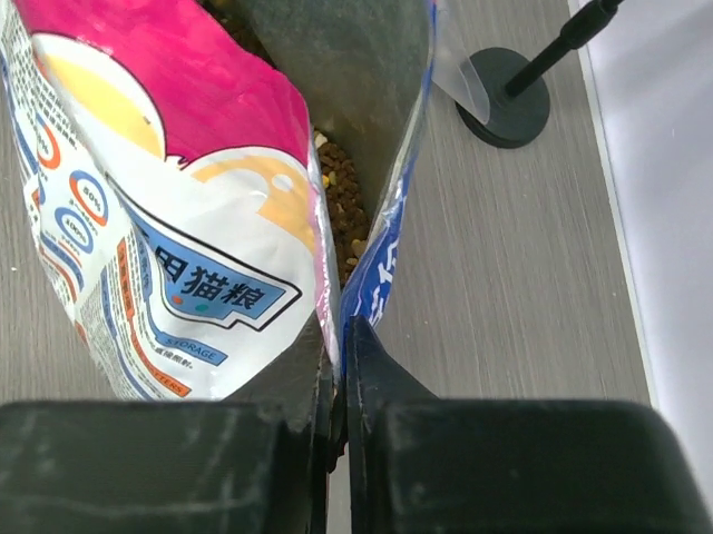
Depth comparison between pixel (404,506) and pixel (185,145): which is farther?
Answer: Pixel (185,145).
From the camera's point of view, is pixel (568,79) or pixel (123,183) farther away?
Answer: Pixel (568,79).
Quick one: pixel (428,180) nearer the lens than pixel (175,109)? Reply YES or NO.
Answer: NO.
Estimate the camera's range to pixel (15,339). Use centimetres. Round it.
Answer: 35 cm.
